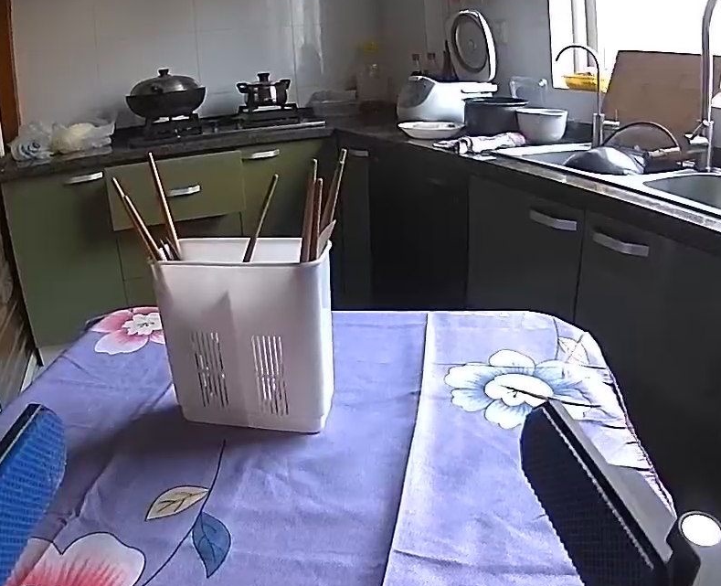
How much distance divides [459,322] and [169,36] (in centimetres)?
214.7

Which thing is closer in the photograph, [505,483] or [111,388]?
[505,483]

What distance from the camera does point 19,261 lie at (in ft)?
5.871

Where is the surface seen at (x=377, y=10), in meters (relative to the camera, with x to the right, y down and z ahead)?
(0.117, -1.381, 2.529)

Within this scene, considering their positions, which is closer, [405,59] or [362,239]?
[362,239]

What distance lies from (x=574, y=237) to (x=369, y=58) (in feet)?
6.158

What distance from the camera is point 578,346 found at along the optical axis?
59.2cm

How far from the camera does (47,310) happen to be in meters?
1.907

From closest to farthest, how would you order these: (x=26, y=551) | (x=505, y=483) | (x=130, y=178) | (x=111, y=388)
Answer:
(x=26, y=551) → (x=505, y=483) → (x=111, y=388) → (x=130, y=178)

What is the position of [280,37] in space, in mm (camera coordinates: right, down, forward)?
(-348, -1189, 2410)

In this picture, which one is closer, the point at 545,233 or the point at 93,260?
the point at 545,233

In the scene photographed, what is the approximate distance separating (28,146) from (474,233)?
1.676m

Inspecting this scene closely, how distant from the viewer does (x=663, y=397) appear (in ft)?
2.834

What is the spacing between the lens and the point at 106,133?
2010mm

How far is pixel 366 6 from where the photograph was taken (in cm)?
252.5

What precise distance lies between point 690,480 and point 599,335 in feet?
1.096

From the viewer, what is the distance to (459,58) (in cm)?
193.6

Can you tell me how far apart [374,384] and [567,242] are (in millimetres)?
663

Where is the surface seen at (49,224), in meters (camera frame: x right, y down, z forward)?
(-1.105, -0.237, 1.784)

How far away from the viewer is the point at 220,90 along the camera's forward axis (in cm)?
237.8

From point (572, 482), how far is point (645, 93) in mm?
1571

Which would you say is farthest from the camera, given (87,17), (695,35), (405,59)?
(405,59)

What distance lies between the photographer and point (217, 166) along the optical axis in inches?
73.82
